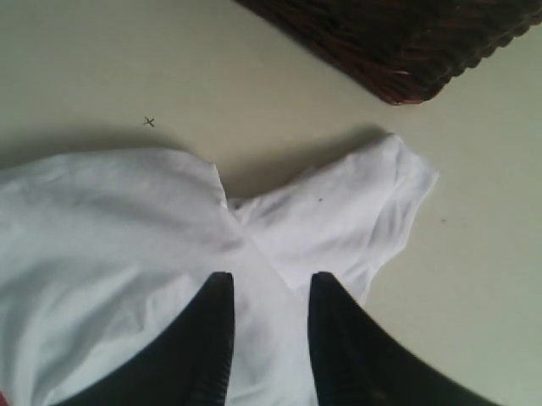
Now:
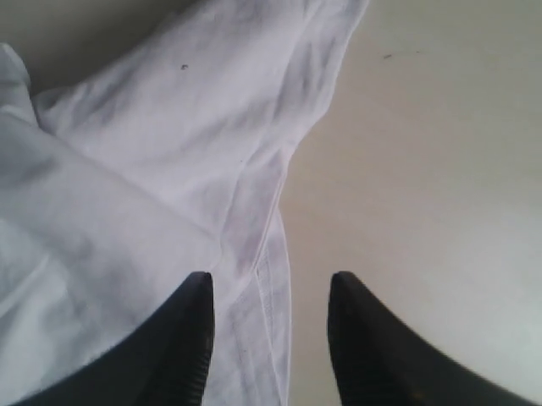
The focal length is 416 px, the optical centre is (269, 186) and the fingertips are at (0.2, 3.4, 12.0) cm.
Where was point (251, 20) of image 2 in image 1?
[363, 180]
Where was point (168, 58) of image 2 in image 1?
[312, 193]
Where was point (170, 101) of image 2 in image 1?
[308, 220]
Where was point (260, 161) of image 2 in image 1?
[352, 275]
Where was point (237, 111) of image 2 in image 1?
[346, 235]
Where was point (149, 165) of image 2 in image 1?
[286, 259]
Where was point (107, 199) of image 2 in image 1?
[263, 274]
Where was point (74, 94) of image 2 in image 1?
[252, 203]
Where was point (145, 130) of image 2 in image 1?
[289, 235]
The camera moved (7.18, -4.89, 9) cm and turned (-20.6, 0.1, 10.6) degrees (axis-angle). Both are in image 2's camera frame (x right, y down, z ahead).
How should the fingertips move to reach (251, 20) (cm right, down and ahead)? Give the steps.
Same point in image 1: (363, 180)
Lens distortion: small
With the camera's turn undone = (363, 180) rotated by (20.6, -0.1, -10.6) degrees = (352, 4)
Disparity in x = 352 - 251 = 101 px
Pixels from centre = 352 - 269 = 83 px
Depth = (focal length * move right - pixels from centre * move ahead) / disparity = (416 * 7.18 - 83 * 9) / 101 = (2986.88 - 747) / 101 = 2239.88 / 101 = 22.2 cm
Right of the camera = (x - centre x) * depth / focal length = (251 - 269) * 22.2 / 416 = -1.0 cm
Down from the camera = (y - centre y) * depth / focal length = (20 - 186) * 22.2 / 416 = -8.9 cm
Offset = (right, down, depth) - fingertips = (-1.0, -8.9, 22.2) - (0.2, 3.4, 12.0) = (-1.2, -12.3, 10.2) cm
Would closing now pinch that exact spot? no
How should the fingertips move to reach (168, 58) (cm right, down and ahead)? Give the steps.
Same point in image 1: (312, 193)
Lens distortion: small
With the camera's turn undone = (312, 193) rotated by (20.6, -0.1, -10.6) degrees = (300, 30)
Disparity in x = 300 - 168 = 132 px
Pixels from centre = 300 - 269 = 31 px
Depth = (focal length * move right - pixels from centre * move ahead) / disparity = (416 * 7.18 - 31 * 9) / 132 = (2986.88 - 279) / 132 = 2707.88 / 132 = 20.5 cm
Right of the camera = (x - centre x) * depth / focal length = (168 - 269) * 20.5 / 416 = -5.0 cm
Down from the camera = (y - centre y) * depth / focal length = (58 - 186) * 20.5 / 416 = -6.3 cm
Offset = (right, down, depth) - fingertips = (-5.0, -6.3, 20.5) - (0.2, 3.4, 12.0) = (-5.2, -9.7, 8.5) cm
Would closing now pinch that exact spot? no
